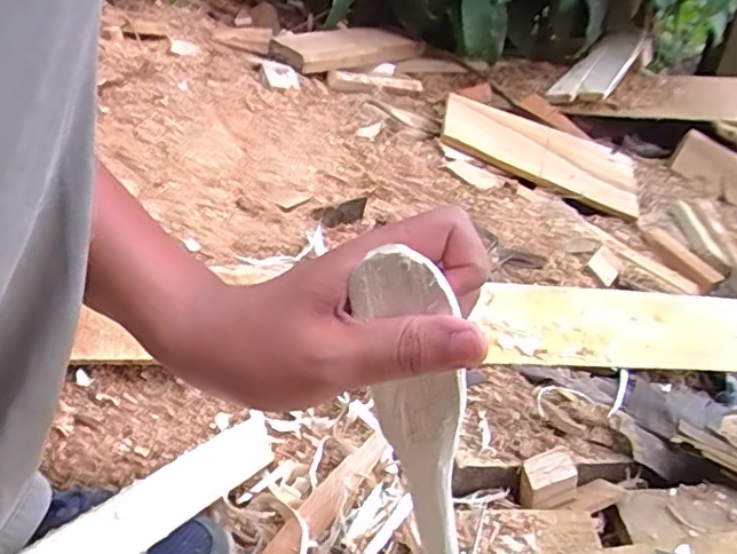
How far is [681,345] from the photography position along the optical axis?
0.641 m

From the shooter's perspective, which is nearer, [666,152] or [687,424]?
[687,424]

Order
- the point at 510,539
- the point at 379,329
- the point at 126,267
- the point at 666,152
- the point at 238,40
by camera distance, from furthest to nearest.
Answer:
the point at 238,40, the point at 666,152, the point at 510,539, the point at 126,267, the point at 379,329

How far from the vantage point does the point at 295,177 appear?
0.838 meters

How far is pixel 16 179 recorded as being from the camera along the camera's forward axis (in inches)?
7.70

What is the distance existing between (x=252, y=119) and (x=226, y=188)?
0.586ft

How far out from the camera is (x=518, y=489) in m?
0.496

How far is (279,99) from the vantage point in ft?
3.309

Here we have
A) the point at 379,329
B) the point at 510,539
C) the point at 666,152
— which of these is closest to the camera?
the point at 379,329

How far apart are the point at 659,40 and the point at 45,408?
1.447 metres

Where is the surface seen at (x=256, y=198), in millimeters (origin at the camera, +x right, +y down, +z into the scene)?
(-131, -92, 772)

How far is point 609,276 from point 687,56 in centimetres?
93.4

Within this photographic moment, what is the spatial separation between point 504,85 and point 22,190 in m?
1.131

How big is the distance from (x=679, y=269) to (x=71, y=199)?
2.639 ft

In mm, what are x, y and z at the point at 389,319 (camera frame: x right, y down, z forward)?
(8, 17, 253)

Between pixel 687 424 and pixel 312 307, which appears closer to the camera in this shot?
pixel 312 307

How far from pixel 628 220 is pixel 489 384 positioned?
519 millimetres

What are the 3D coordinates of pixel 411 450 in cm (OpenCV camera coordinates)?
(1.8, 7.4, 27.9)

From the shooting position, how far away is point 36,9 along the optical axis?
17.7 centimetres

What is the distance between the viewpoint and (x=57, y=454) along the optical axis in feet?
1.568

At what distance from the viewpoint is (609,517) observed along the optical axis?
0.499 m

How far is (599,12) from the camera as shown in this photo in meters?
1.183

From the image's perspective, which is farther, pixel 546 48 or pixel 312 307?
pixel 546 48
